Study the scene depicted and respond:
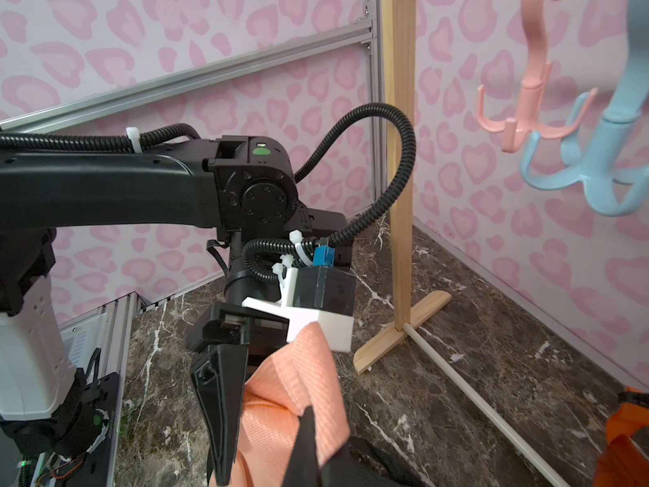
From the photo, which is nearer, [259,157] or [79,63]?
[259,157]

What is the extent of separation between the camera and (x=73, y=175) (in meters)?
0.187

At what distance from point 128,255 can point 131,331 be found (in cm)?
16.6

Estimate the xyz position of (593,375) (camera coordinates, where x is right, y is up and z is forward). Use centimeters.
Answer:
(38.8, -17.8, 40.5)

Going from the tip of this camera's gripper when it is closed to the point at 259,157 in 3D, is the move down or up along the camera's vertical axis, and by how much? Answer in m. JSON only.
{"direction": "up", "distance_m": 0.114}

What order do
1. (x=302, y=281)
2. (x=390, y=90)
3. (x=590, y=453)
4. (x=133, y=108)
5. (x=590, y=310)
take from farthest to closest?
(x=133, y=108) → (x=590, y=310) → (x=590, y=453) → (x=390, y=90) → (x=302, y=281)

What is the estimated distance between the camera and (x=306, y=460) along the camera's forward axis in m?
0.066

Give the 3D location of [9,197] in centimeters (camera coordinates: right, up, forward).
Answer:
(-21.9, 3.0, 18.2)

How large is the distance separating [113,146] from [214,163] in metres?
0.077

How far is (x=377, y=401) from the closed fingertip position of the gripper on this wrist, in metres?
0.379

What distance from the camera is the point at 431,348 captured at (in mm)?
446

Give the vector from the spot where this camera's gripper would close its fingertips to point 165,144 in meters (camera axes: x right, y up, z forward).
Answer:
(-0.131, 0.126, 0.122)

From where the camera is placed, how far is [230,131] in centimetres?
60.0

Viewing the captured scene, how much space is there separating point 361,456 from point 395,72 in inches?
16.26

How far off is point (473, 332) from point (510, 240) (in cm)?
17.7

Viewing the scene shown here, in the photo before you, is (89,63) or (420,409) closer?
(420,409)

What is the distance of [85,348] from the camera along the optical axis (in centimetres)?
57.8

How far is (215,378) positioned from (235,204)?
0.384ft

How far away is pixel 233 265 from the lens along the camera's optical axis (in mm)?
251

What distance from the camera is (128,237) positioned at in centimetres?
62.0

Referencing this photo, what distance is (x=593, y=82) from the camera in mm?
338

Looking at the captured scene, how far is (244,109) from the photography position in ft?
1.937

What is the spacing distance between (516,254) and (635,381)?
0.219m

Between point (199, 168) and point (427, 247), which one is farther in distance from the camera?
point (427, 247)

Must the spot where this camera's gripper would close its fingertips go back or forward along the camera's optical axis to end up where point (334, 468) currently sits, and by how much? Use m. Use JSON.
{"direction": "back", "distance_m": 0.031}

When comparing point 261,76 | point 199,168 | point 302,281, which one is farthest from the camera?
point 261,76

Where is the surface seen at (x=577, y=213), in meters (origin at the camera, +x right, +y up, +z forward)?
(0.362, 0.040, 0.402)
